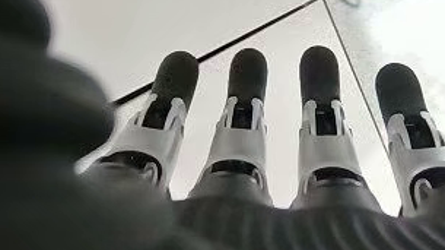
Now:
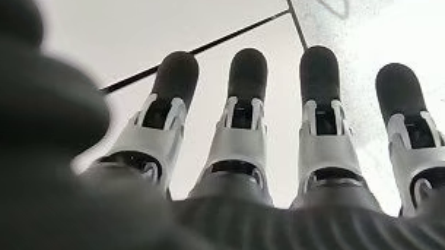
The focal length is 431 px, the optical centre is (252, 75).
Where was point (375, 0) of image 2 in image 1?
out of view
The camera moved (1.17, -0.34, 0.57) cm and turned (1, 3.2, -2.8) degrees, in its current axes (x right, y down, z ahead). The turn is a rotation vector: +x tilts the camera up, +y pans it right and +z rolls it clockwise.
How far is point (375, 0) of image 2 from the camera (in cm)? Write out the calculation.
In image 1: out of view, so can't triangulate
Estimated depth: about 56.8 cm
